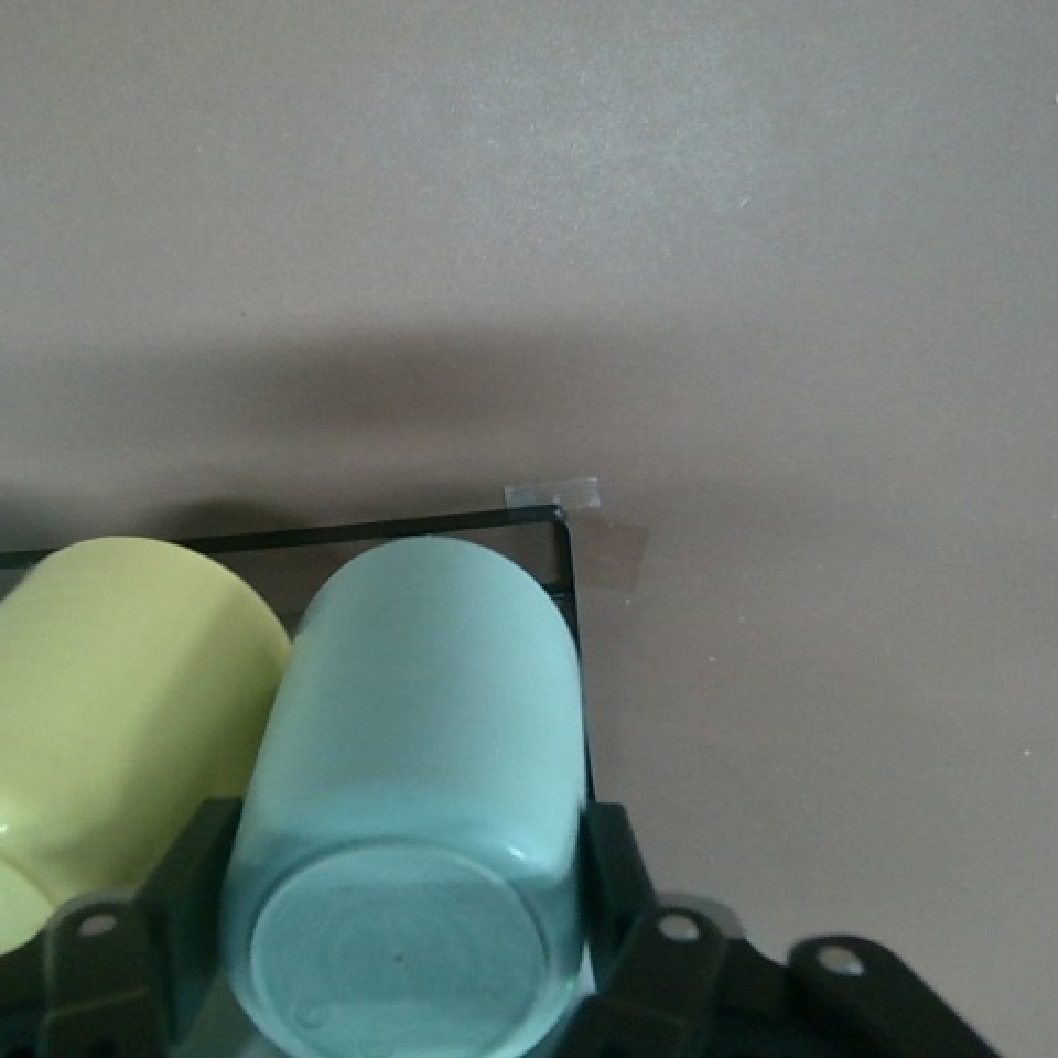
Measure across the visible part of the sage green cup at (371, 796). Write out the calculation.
Real span ≈ 5.8 cm
Opposite edges: (247, 796), (585, 796)
Apparent span = 585 - 247 = 338 px
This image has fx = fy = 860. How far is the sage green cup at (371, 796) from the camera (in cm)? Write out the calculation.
Distance from the camera = focal length × real span / apparent span = 860 × 5.8 / 338 = 14.8 cm
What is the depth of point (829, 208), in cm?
25.0
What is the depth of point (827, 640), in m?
0.294
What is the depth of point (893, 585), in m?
0.287
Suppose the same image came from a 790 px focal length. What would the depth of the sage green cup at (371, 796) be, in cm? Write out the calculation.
Distance from the camera = focal length × real span / apparent span = 790 × 5.8 / 338 = 13.6 cm
